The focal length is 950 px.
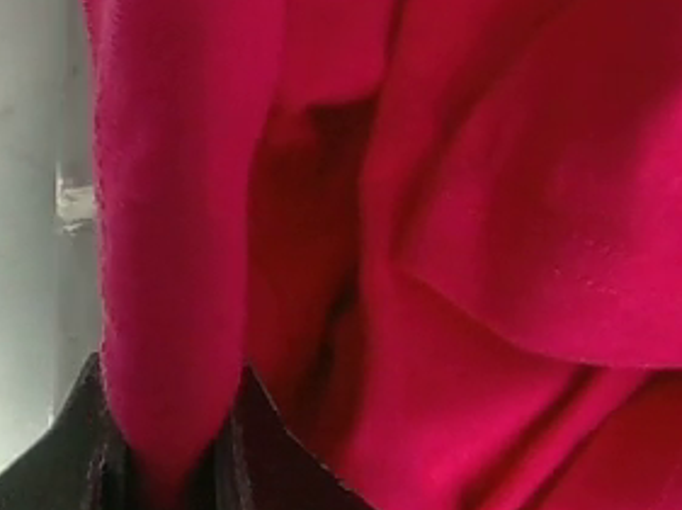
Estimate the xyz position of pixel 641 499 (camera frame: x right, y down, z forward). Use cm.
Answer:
(7.0, 5.8, 24.0)

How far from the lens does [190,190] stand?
10.0 centimetres

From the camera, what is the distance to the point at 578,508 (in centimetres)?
24.5

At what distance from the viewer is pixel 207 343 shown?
104 mm

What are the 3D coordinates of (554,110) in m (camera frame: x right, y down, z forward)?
(0.045, -0.031, 0.214)

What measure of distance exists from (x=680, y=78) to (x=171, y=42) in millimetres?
135

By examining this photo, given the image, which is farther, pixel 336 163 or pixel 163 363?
pixel 336 163

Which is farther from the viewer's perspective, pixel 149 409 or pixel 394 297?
pixel 394 297

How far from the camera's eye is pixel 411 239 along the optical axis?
0.227 metres

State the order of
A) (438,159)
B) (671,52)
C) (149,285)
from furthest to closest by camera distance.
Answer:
1. (438,159)
2. (671,52)
3. (149,285)

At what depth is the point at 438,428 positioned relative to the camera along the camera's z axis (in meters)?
0.237

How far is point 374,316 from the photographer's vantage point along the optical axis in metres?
0.233

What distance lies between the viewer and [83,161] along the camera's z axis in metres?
0.212

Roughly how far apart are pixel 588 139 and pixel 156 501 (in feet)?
0.482

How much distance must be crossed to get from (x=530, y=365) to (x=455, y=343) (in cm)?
1.8

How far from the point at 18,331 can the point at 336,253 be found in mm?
81

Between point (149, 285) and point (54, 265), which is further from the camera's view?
point (54, 265)

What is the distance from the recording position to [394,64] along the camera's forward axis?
227 mm

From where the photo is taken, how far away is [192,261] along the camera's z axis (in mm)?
101

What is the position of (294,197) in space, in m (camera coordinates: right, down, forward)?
(-0.012, -0.014, 0.233)

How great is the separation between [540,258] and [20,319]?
121 millimetres

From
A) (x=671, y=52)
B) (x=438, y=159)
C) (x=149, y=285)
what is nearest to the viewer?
(x=149, y=285)

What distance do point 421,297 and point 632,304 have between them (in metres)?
0.047
